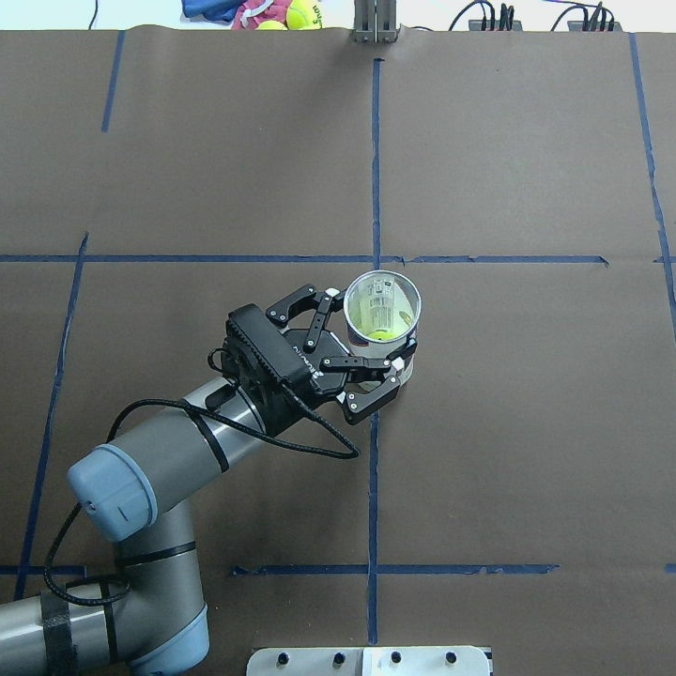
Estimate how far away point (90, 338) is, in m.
0.85
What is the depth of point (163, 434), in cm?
53.9
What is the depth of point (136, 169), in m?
0.94
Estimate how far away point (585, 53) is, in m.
1.03
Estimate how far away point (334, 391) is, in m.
0.61
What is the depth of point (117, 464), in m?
0.52
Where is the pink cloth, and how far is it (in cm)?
(253, 13), 115.8 cm
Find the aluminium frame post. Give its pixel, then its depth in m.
(375, 21), 0.992 m
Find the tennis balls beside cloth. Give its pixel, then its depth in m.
(300, 14), 1.113 m
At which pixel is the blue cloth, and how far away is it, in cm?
(216, 12), 117.7 cm
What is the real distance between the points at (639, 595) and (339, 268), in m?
0.54
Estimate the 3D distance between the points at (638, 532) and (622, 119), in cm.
59.7
